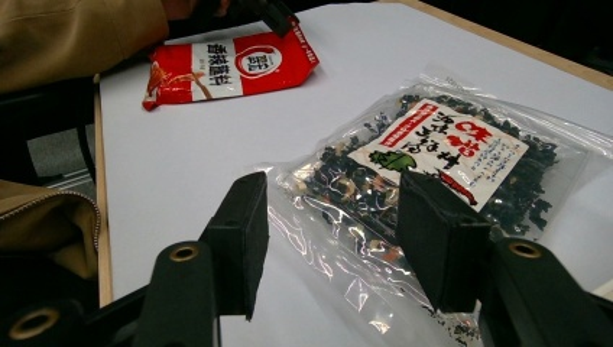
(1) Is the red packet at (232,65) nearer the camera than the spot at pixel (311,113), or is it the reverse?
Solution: spot at pixel (311,113)
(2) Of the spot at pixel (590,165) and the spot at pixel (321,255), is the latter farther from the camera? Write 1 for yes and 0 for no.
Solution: 0
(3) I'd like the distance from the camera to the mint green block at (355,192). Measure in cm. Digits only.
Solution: mint green block not visible
